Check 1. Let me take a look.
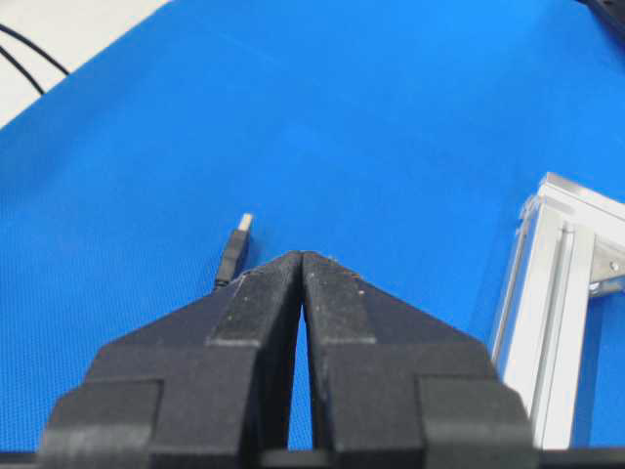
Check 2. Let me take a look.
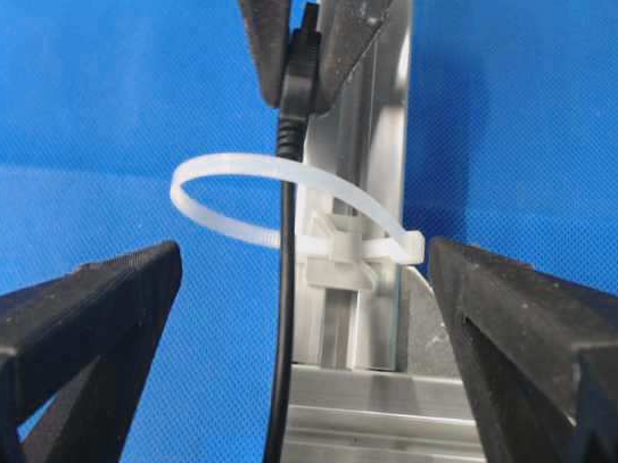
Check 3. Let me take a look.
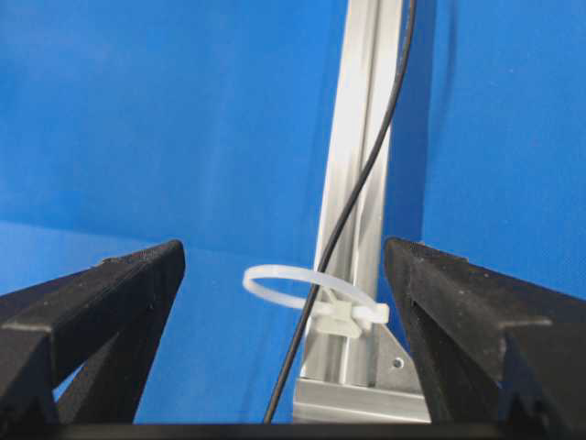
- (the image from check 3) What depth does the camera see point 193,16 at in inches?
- 14.3 inches.
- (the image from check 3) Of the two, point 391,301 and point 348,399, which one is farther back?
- Point 391,301.
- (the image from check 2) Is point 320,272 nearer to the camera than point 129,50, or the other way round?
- Point 320,272.
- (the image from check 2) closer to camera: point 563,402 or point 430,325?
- Point 563,402.
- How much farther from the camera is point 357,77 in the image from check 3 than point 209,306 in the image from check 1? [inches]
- 8.1 inches.
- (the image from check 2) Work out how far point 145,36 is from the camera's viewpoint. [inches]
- 10.2 inches.
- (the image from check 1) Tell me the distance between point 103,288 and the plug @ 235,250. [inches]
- 2.2 inches.
